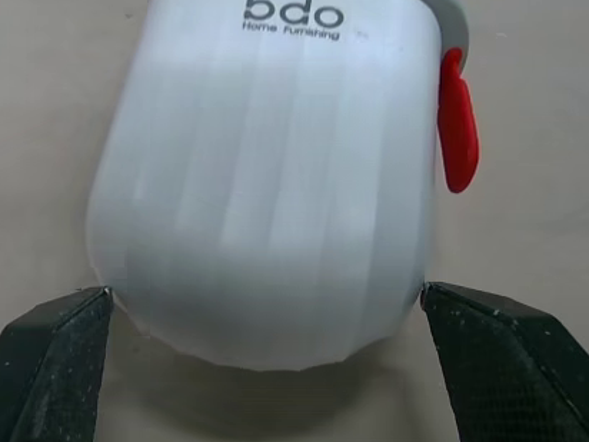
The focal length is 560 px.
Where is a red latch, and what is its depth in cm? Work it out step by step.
Position in the image: (459, 138)
Opposite edges: (446, 54), (466, 187)
Size in pixels = sqrt((466 - 446)^2 + (187 - 54)^2) = 134 px
Actual size: about 3.0 cm
Distance from the camera = focal length * actual size / size in pixels = 560 * 3.0 / 134 = 12.5 cm
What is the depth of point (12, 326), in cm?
7.3
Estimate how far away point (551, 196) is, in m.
0.136
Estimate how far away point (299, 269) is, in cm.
8.7
